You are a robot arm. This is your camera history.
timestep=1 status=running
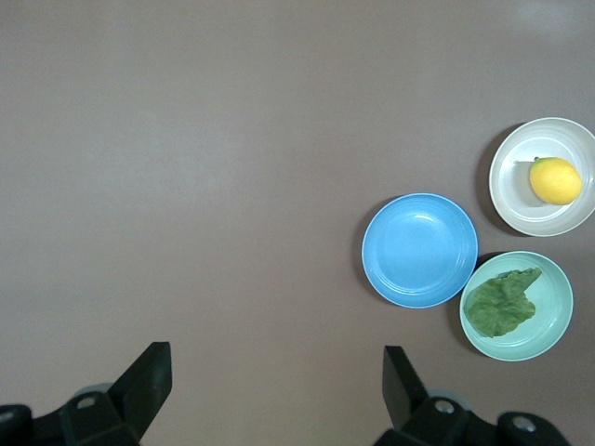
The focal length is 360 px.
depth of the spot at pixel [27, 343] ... 647 millimeters
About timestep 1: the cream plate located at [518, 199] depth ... 620 millimeters
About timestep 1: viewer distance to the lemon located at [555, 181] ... 557 millimeters
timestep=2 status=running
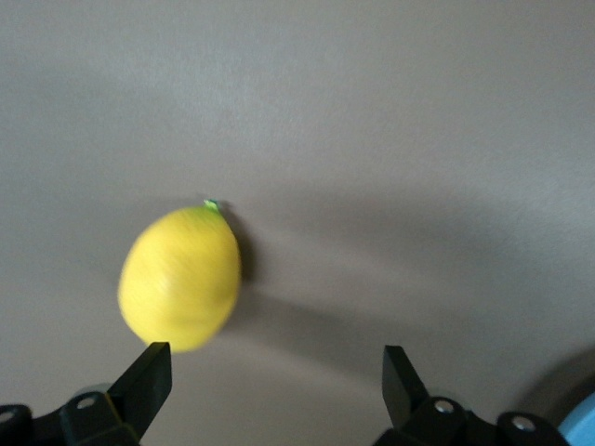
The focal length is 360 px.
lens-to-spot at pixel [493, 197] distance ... 226 millimeters
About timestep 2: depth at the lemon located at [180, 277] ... 194 millimeters
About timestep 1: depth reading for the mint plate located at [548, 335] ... 634 millimeters
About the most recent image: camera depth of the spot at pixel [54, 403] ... 279 millimeters
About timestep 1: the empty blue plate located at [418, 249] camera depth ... 626 millimeters
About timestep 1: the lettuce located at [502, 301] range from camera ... 632 millimeters
